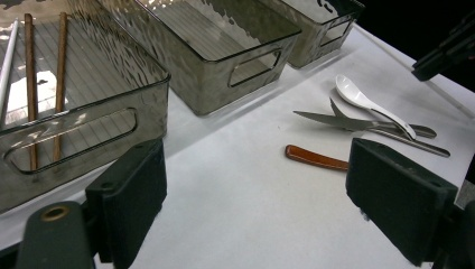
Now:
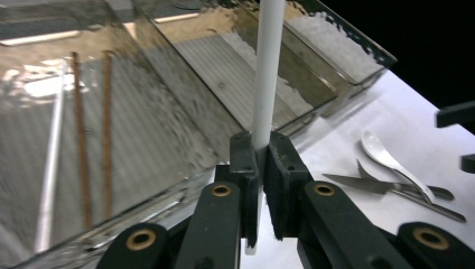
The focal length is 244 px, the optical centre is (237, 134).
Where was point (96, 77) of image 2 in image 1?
[52, 34]
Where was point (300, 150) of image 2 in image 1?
[271, 96]
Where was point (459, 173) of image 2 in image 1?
[441, 114]
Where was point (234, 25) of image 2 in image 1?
out of view
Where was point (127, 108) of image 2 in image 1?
[84, 61]
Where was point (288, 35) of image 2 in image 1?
out of view
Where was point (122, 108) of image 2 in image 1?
[80, 62]
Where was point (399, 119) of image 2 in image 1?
[375, 69]
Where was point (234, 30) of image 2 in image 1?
out of view
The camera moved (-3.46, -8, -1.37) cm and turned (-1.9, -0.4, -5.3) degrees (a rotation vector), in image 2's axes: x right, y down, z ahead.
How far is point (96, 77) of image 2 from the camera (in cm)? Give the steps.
Match in image 1: (52, 34)
Lens distortion: small
Corrected for the turn = (52, 34) rotated by (1.9, 0.4, 5.3) degrees = (62, 8)
Shift in y = 8 − 77 = -69 px
Pixels from centre = 8 − 134 = -126 px
Depth = (focal length × move down − pixels from centre × move ahead) / shift = (244 × (-8) − (-126) × (-1.37)) / (-69) = (-1952 − 172.62) / (-69) = -2124.62 / (-69) = 30.8 cm
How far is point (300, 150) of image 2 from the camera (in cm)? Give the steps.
Match in image 1: (271, 96)
Lens distortion: small
Corrected for the turn = (271, 96) rotated by (1.9, 0.4, 5.3) degrees = (277, 91)
Shift in y = 91 − 150 = -59 px
Pixels from centre = 91 − 134 = -43 px
Depth = (focal length × move down − pixels from centre × move ahead) / shift = (244 × (-8) − (-43) × (-1.37)) / (-59) = (-1952 − 58.91) / (-59) = -2010.91 / (-59) = 34.1 cm
